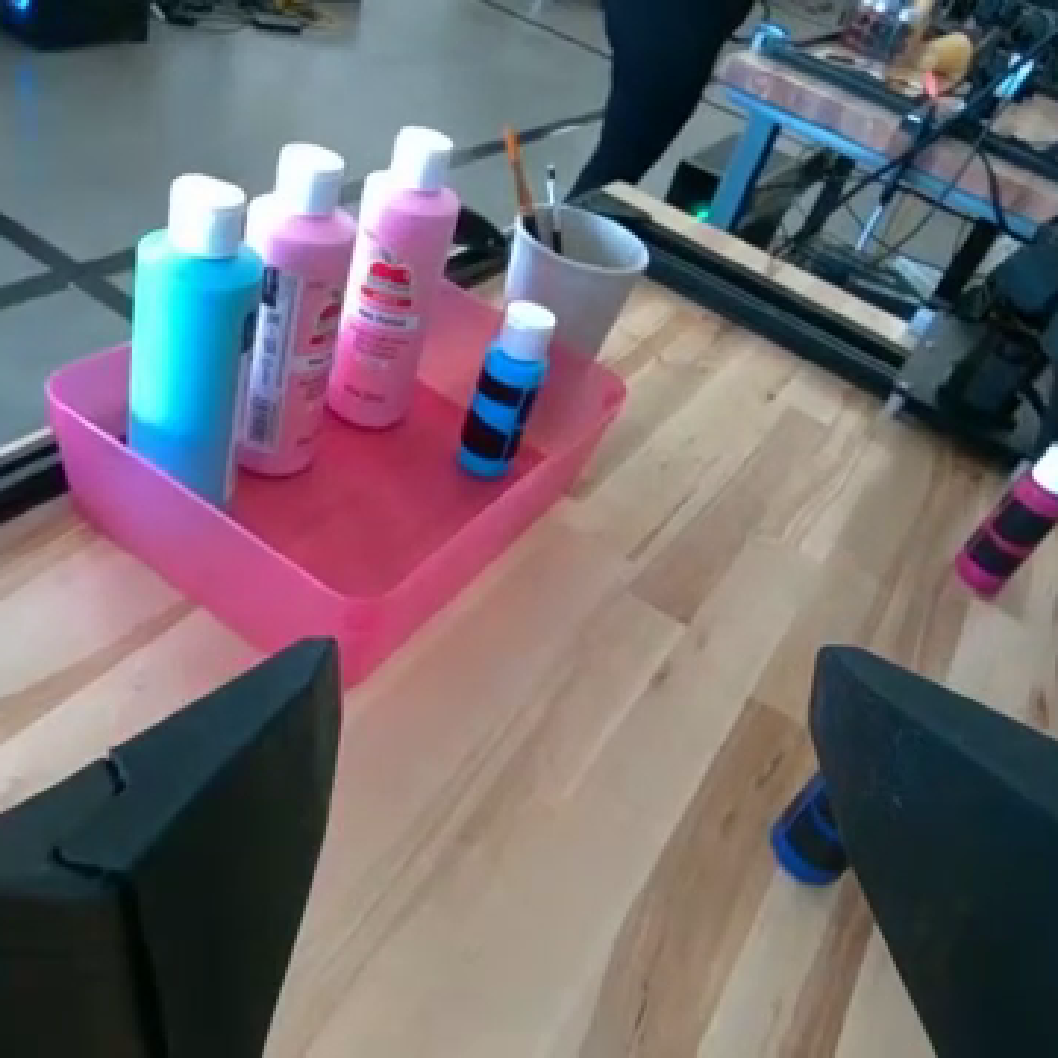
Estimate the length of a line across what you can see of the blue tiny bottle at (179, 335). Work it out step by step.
True size ≈ 4.7 cm
Endpoints: (132, 329), (248, 345)
Apparent size = √((248 − 132)² + (345 − 329)²) = 117 px
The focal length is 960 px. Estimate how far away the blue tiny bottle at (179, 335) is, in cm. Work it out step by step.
Distance from the camera = focal length × true size / apparent size = 960 × 4.7 / 117 = 38.6 cm
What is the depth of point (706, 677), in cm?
47.6
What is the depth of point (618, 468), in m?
0.592
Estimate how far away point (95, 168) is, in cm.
259.1
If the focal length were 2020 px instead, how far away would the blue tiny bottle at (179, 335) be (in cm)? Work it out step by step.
Distance from the camera = focal length × true size / apparent size = 2020 × 4.7 / 117 = 81.1 cm
